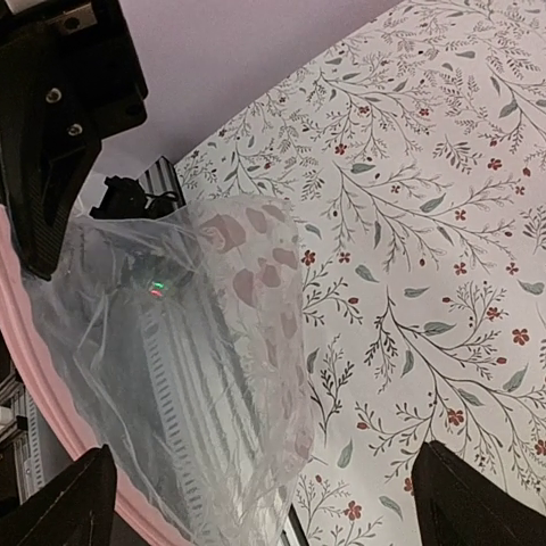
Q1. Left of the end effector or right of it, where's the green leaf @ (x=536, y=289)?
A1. right

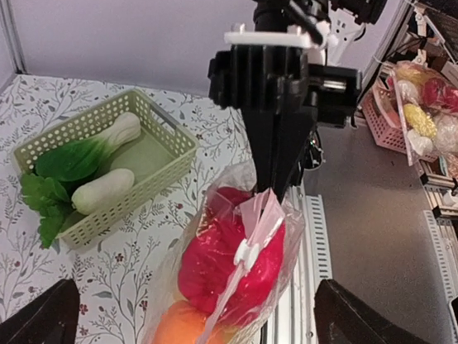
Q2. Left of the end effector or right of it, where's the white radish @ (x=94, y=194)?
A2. left

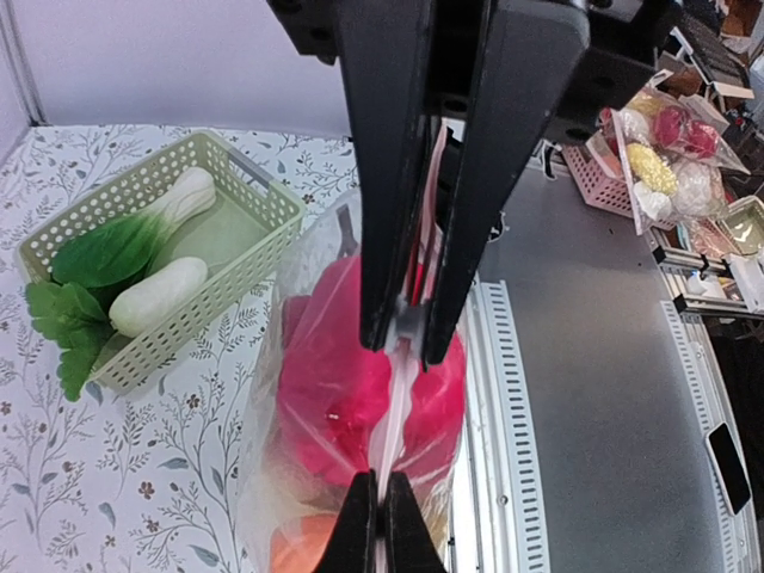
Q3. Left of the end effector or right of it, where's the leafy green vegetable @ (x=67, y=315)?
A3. left

